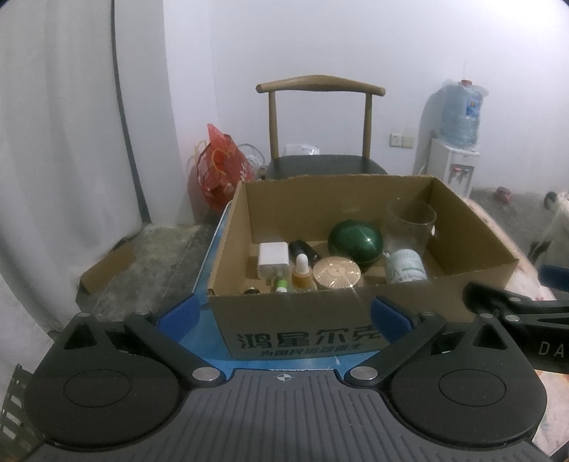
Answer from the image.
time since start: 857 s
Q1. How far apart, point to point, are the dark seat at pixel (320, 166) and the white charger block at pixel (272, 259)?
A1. 58.3 centimeters.

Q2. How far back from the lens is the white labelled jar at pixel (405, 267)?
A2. 29.4 centimeters.

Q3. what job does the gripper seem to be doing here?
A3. picking items from a box

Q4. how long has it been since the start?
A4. it's been 857 seconds since the start.

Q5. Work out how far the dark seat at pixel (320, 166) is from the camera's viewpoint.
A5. 86.0 centimeters.

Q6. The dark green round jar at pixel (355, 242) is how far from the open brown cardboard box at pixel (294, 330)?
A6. 16.5 centimeters.

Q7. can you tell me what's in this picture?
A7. a black gripper reaches toward an open cardboard box holding small jars, bottles and other items on a table, with a wooden-backed chair and pale walls behind it.

